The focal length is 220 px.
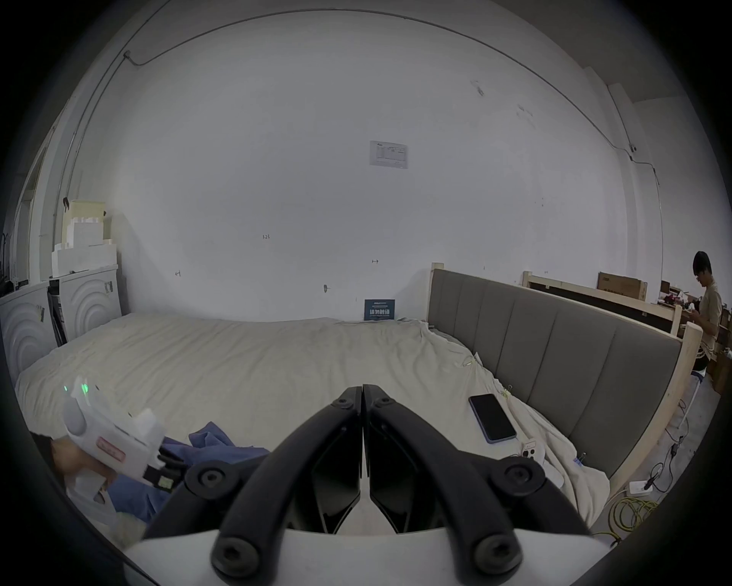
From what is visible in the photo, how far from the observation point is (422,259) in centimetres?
124.5

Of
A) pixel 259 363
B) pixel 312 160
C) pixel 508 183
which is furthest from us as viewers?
pixel 508 183

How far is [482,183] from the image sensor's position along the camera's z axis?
120.1 cm

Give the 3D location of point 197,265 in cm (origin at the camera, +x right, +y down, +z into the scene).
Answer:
(-102.9, -17.0, 105.6)

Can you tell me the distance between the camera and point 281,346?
31.62 inches

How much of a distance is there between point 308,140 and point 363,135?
1.058ft

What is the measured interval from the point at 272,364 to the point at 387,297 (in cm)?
77.2

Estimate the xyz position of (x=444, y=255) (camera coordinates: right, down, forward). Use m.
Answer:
(0.480, -0.236, 1.258)

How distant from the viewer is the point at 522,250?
1338mm

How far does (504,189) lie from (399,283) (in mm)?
1050

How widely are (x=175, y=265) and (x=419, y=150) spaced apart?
1697mm

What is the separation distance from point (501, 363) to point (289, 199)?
4.010ft

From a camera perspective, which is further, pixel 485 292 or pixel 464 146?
pixel 464 146

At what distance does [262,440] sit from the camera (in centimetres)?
35.8

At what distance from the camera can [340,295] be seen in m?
1.217

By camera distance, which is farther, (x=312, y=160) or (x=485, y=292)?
(x=312, y=160)

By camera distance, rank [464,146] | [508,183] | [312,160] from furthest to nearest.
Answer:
1. [508,183]
2. [464,146]
3. [312,160]

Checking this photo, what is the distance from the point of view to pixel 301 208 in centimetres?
109.5

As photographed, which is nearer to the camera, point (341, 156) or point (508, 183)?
point (341, 156)

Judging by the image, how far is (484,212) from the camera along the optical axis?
124.2cm

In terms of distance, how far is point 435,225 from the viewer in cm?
121.6

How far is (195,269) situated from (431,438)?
1479mm

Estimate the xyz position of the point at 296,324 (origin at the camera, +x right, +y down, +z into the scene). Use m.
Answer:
(-0.369, 0.162, 1.092)
